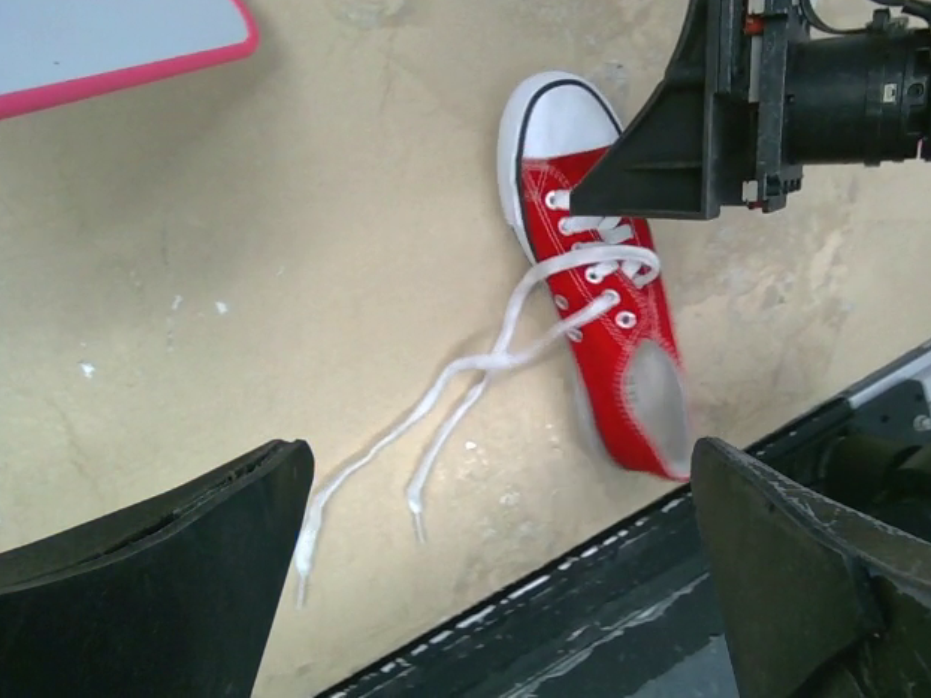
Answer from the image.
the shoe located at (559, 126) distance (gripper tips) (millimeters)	282
